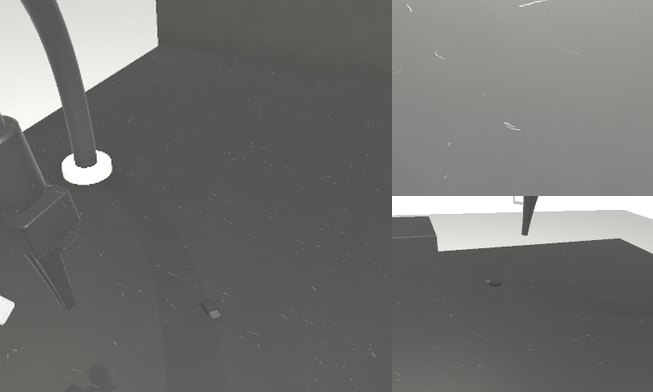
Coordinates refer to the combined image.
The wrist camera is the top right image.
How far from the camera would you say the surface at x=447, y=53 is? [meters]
The surface at x=447, y=53 sits about 0.163 meters away.
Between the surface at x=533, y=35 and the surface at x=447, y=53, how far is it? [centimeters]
About 3.6 centimeters.
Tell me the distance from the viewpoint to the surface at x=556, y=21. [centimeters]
Approximately 14.5 centimeters.
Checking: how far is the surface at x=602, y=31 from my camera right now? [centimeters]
It's 14.3 centimeters away.
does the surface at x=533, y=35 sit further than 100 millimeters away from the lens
yes
